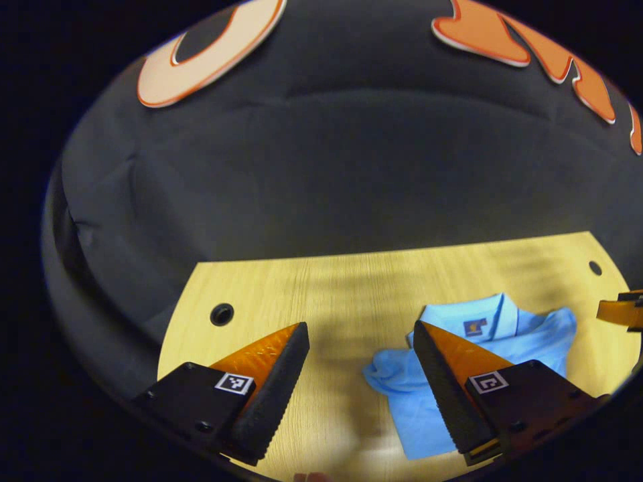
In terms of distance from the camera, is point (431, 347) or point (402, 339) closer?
point (431, 347)

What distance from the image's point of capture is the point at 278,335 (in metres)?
0.116

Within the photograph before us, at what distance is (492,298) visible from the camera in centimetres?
24.4

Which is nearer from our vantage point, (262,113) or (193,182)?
(262,113)

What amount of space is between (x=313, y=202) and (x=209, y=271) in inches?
12.66

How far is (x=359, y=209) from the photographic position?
0.306m

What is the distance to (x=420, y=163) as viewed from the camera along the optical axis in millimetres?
228

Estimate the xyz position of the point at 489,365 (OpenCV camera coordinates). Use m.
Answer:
(0.070, 0.063, 0.056)

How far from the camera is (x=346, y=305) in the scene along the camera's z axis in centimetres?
31.5

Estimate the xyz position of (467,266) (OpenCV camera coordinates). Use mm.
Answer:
(256, 52, 312)

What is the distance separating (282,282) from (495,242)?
428mm

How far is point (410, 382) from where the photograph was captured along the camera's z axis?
0.190 meters

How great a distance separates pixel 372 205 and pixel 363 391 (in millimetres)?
291

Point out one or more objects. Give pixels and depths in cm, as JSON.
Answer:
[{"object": "light blue polo shirt", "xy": [521, 335], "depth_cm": 17.7}, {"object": "wooden table", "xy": [333, 295], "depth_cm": 33.7}]

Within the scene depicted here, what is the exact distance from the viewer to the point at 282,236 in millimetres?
366

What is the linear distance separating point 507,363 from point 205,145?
14.61 inches

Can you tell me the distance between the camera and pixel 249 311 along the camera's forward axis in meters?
0.343

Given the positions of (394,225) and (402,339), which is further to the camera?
(394,225)
